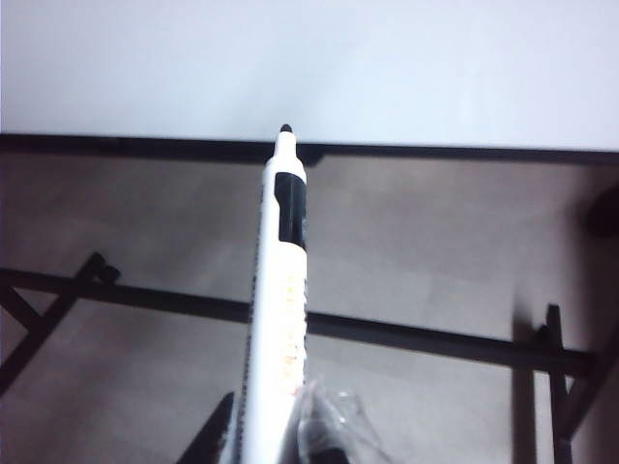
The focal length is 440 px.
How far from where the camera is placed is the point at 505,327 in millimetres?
1048

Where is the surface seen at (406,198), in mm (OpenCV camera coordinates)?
(300, -105, 1439)

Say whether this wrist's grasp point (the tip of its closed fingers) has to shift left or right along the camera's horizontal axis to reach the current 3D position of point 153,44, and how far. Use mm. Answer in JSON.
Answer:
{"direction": "left", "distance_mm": 154}

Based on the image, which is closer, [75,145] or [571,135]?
[571,135]

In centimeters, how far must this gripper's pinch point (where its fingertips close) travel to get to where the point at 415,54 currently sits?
34.8

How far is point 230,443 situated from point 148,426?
109.4 centimetres

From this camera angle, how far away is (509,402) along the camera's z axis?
3.023 ft

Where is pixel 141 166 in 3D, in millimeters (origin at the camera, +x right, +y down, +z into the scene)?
(-739, -272, 1883)

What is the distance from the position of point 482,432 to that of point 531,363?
1.078ft

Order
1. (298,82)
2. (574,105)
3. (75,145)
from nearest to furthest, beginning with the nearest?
(574,105)
(298,82)
(75,145)

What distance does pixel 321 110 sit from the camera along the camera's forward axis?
17.33 inches

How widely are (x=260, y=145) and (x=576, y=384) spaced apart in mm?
585

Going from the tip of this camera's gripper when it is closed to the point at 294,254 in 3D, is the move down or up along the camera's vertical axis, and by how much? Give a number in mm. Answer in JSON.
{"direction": "up", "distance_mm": 31}

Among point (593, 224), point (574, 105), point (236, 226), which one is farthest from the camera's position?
point (236, 226)

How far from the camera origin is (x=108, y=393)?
3.610 feet

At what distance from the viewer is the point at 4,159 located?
85.08 inches

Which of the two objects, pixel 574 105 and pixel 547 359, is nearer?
pixel 574 105

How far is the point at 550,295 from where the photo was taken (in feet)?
3.572

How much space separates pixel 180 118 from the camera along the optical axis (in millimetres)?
503

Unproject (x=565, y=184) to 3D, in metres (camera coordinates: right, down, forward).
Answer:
(0.767, -0.142, 1.355)

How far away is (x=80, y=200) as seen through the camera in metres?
1.781

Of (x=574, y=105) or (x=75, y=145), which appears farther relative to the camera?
(x=75, y=145)

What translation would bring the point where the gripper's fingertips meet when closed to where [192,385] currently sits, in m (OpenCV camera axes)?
(-0.289, 0.341, 0.983)

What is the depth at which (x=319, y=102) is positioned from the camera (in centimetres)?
43.5

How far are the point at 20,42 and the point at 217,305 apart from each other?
490 mm

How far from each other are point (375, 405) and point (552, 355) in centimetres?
44.8

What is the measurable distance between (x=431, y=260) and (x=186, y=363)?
713mm
